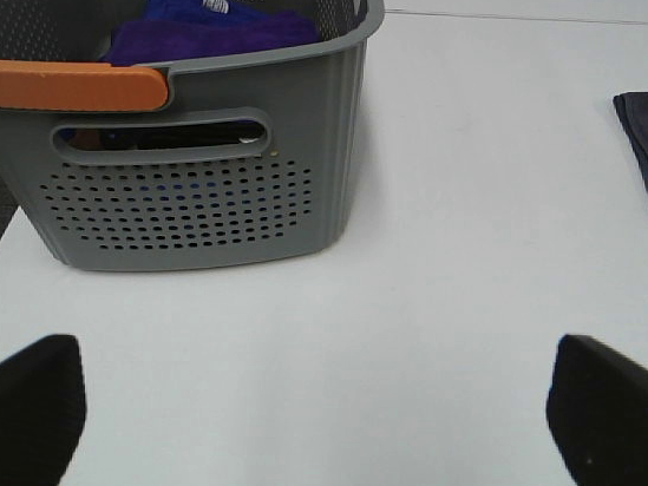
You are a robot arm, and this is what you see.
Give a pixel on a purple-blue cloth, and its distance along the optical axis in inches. (210, 25), 20.7 inches
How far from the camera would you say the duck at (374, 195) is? No duck in view, so I can't say.
